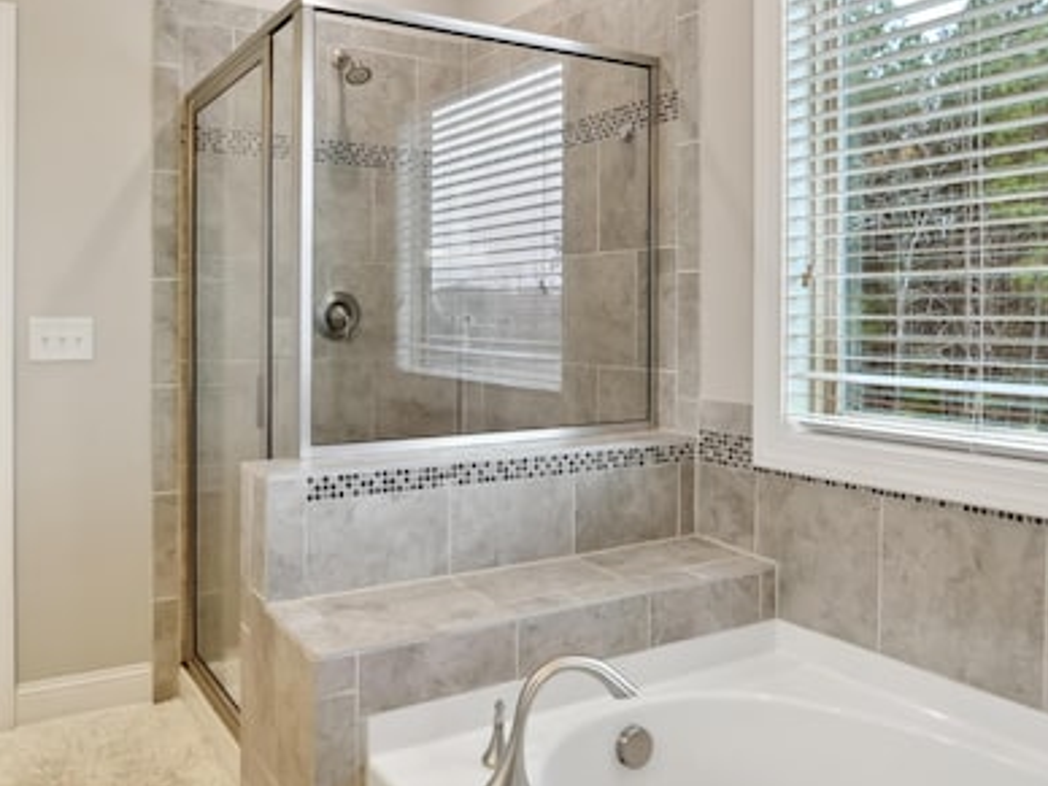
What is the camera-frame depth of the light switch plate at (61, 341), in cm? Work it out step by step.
Opposite edges: (28, 338), (94, 338)
Actual size across the line of sight ≈ 20.0 cm
Size in pixels = 94 − 28 = 66 px
Focal length ≈ 880 px
Distance = focal length × actual size / size in pixels = 880 × 20.0 / 66 = 266.7 cm
